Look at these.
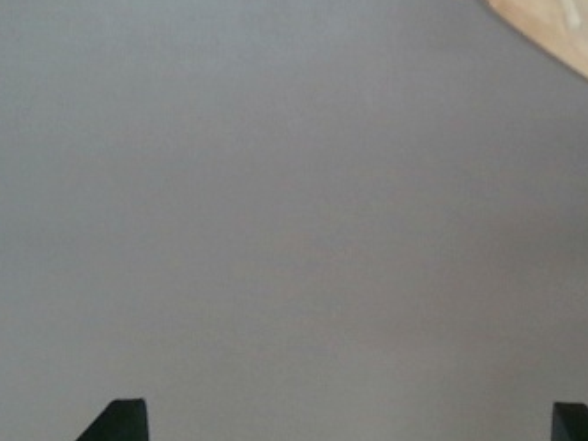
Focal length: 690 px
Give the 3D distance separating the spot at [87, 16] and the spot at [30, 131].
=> 5.0 inches
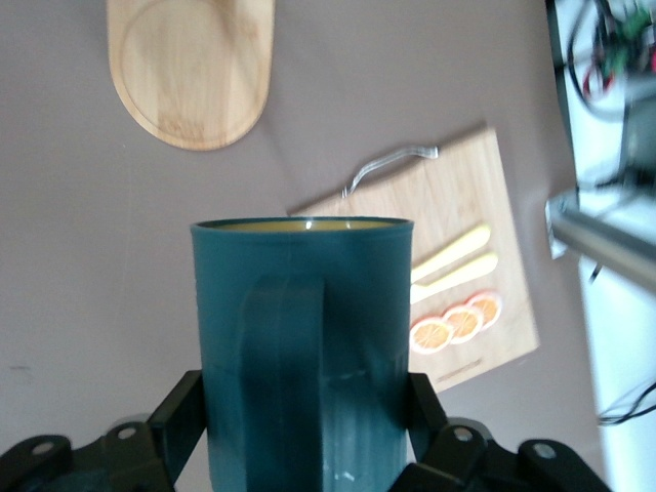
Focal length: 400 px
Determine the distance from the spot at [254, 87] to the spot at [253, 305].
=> 12.7 inches
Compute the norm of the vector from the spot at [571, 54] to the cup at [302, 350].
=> 19.1 inches
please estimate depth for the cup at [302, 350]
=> 3.8 inches
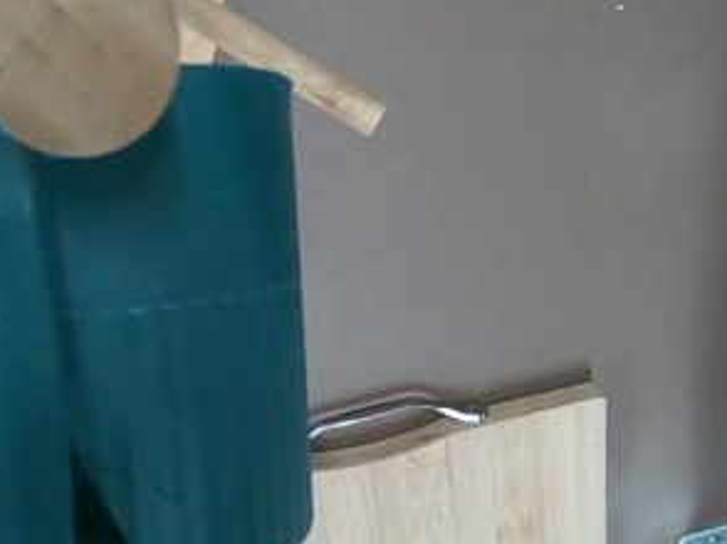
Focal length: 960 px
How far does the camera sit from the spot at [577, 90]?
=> 17.5 inches
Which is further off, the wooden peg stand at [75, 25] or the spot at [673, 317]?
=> the spot at [673, 317]
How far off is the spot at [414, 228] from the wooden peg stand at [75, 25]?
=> 13.8 inches
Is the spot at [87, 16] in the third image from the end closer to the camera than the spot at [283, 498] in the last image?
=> no
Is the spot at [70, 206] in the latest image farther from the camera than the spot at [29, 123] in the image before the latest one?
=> no
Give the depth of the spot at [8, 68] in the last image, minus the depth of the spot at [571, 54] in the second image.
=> -12.7 inches
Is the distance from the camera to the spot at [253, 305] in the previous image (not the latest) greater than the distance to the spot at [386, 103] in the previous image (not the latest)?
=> no
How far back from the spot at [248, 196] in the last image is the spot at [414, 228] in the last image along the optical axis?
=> 10.9 inches
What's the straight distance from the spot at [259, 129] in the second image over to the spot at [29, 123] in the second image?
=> 8.2 inches
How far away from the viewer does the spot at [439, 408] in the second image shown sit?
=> 5.0 inches
